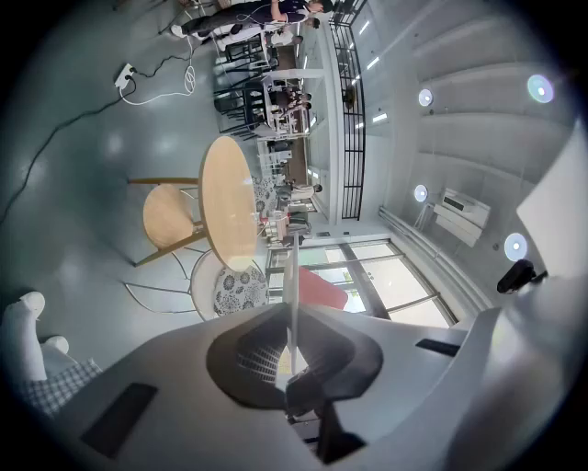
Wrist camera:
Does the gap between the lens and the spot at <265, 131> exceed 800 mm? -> yes
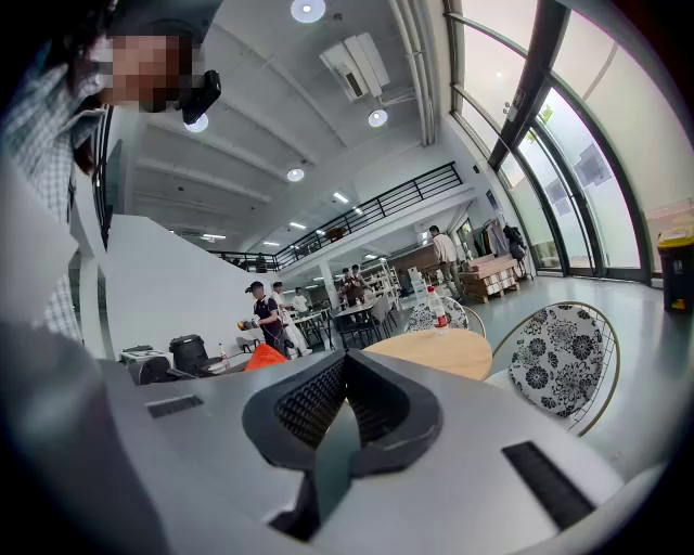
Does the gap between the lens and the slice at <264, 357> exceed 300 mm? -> no
